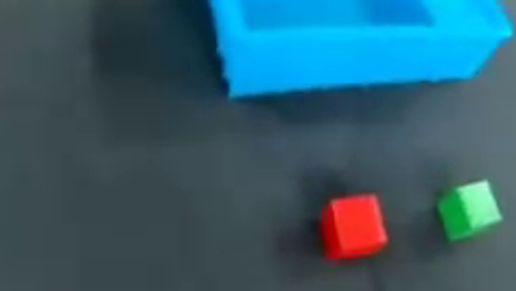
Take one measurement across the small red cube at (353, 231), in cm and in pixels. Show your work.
Physical size ~ 3.7 cm
Edge pixels: (348, 198), (357, 259)
Size in the image = sqrt((357 - 348)**2 + (259 - 198)**2) = 62 px
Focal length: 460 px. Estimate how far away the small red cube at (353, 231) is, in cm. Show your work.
Depth = focal length * physical size / size in the image = 460 * 3.7 / 62 = 27.5 cm
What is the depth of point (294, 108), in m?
0.33
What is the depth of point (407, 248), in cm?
29.6
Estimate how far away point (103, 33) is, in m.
0.34
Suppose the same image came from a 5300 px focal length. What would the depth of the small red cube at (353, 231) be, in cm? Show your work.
Depth = focal length * physical size / size in the image = 5300 * 3.7 / 62 = 316.3 cm
